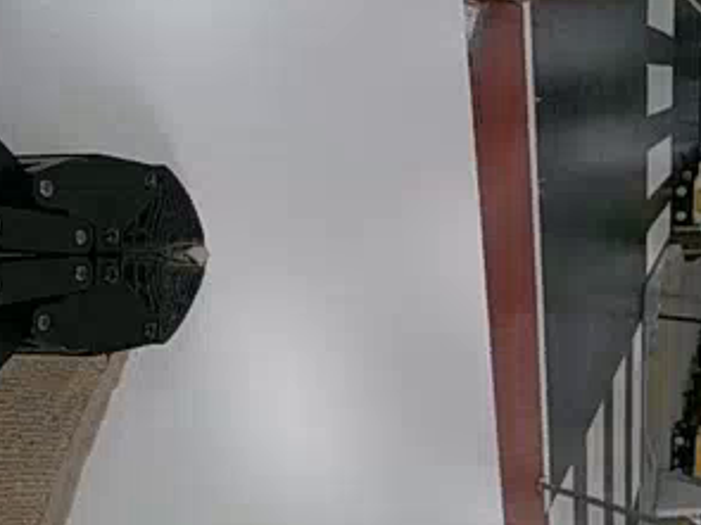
<question>In this picture, how far from the camera is point (317, 115) in mm? Format: JSON</question>
<answer>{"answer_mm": 287}</answer>
<question>Pick the farther one: point (668, 167) or point (291, 276). Format: JSON</question>
<answer>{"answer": "point (668, 167)"}</answer>
<question>How far back from the lens is point (590, 60) in mm? Format: JSON</question>
<answer>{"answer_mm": 3680}</answer>
<question>depth of point (417, 269)
[mm] Format: JSON</question>
<answer>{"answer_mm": 374}</answer>
<question>Between point (640, 210) and point (412, 60), what's closest to the camera? Format: JSON</question>
<answer>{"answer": "point (412, 60)"}</answer>
